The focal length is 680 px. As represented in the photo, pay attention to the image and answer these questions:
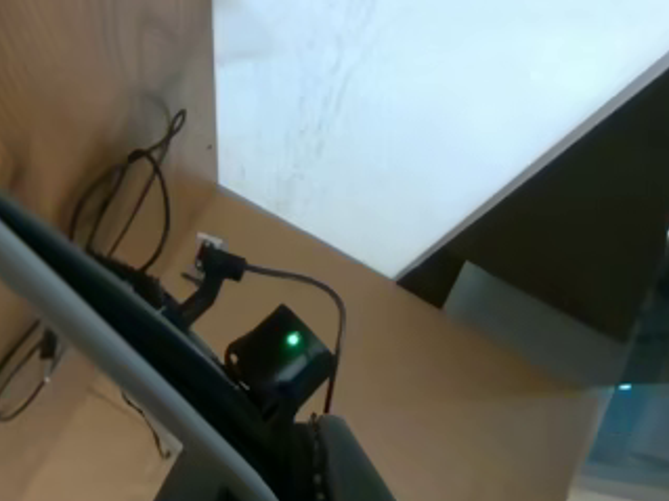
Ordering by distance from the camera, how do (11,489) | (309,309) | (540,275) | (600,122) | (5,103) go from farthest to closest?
(540,275), (309,309), (11,489), (600,122), (5,103)

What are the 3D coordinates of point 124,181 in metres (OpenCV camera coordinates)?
(-0.226, -0.074, 0.712)

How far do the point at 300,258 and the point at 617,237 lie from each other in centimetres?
58.4

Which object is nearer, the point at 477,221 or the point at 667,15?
the point at 667,15

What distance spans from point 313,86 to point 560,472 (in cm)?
80.2

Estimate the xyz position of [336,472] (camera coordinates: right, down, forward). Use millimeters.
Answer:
(0, 23, 73)

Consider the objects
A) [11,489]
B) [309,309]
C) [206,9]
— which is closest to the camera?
[206,9]

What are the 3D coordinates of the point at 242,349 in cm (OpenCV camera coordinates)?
(-7.4, 7.7, 53.7)

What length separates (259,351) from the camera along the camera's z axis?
1.756 feet

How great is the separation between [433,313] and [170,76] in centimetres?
71.0

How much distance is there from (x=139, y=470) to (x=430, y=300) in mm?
576

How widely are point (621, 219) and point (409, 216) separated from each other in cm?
55.6

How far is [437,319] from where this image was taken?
1.228 m

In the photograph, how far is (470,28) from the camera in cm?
55.0

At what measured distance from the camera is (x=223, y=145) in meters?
1.041

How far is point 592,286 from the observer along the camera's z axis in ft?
4.205

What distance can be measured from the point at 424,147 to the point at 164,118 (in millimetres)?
287

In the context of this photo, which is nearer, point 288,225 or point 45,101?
point 45,101

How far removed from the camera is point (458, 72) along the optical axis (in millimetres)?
608

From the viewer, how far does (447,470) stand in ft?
3.769

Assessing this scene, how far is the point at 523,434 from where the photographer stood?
119.4 cm

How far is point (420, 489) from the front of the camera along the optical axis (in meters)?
1.129

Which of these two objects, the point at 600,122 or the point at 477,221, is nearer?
the point at 600,122
